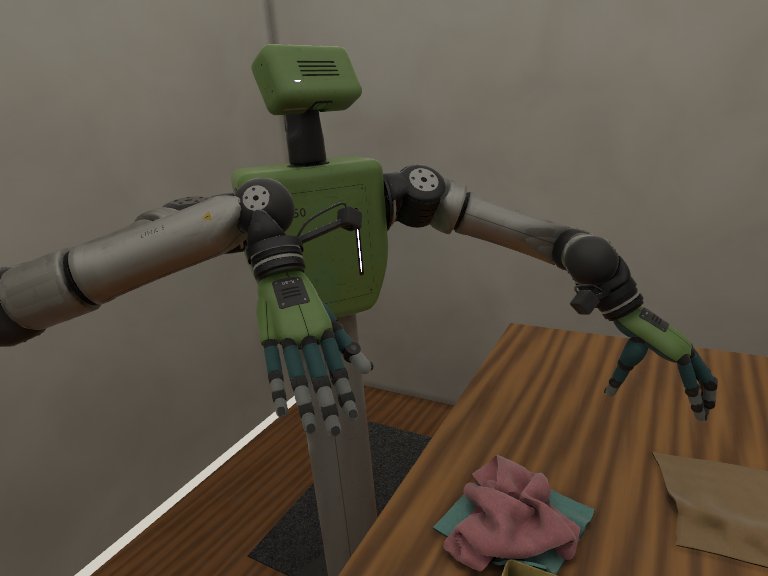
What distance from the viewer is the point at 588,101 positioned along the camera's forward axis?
5.739 ft

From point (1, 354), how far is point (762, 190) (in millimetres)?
2402

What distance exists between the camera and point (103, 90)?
63.65 inches

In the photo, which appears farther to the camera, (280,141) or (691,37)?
(280,141)

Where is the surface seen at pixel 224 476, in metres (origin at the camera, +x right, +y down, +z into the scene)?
(-0.683, 0.807, 2.109)

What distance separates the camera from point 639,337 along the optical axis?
26.99 inches

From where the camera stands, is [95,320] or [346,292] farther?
[95,320]

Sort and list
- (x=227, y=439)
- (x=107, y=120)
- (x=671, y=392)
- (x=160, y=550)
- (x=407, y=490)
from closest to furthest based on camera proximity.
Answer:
(x=407, y=490), (x=671, y=392), (x=107, y=120), (x=160, y=550), (x=227, y=439)

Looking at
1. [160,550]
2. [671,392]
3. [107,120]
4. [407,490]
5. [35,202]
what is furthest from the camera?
[160,550]

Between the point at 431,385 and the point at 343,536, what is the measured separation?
1333 mm

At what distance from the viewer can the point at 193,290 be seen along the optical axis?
2.016m

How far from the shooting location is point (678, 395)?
1149 mm

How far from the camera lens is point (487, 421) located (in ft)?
3.646

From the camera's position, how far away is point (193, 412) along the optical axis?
81.78 inches

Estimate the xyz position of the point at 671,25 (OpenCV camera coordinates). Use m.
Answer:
(0.916, -0.836, 1.568)

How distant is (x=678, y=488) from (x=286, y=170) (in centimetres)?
90.0

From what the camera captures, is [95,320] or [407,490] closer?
[407,490]

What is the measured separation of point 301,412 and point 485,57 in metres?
1.766

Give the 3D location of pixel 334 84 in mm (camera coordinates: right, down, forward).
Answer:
(-86, -354, 857)

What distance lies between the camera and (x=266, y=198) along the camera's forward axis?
55.9 centimetres

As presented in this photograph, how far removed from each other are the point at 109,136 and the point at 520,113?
1463 millimetres

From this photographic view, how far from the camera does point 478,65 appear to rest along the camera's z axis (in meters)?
1.885

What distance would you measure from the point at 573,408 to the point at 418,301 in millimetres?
1285
